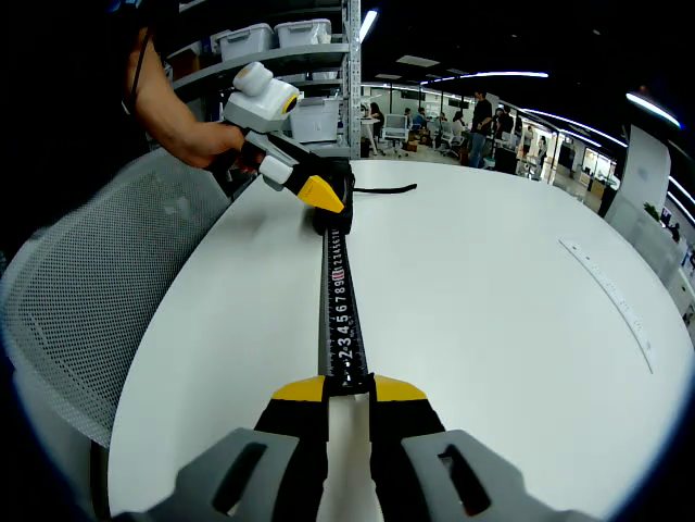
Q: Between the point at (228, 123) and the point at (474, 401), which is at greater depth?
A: The point at (228, 123)
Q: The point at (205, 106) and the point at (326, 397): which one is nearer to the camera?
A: The point at (326, 397)
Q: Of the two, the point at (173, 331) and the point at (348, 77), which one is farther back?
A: The point at (348, 77)
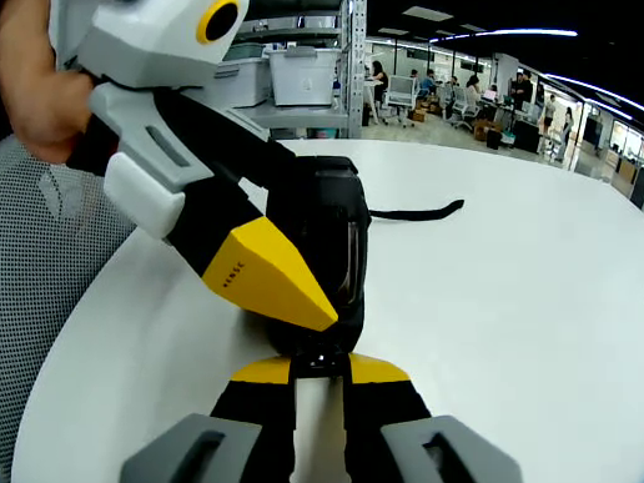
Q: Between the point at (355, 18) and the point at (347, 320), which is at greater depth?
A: The point at (355, 18)
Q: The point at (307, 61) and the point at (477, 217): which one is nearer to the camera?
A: The point at (477, 217)
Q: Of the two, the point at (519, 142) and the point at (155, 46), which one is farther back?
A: The point at (519, 142)
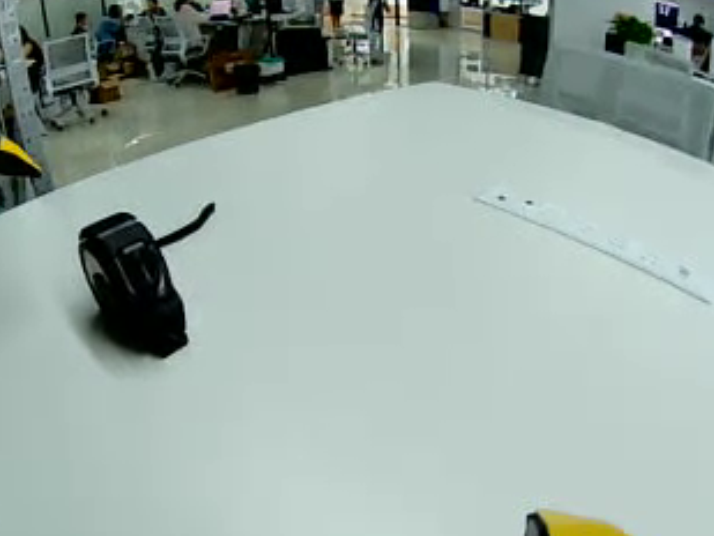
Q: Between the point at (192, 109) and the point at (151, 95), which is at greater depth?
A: The point at (151, 95)
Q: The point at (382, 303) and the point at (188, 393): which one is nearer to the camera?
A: The point at (188, 393)
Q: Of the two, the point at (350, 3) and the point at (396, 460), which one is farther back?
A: The point at (350, 3)
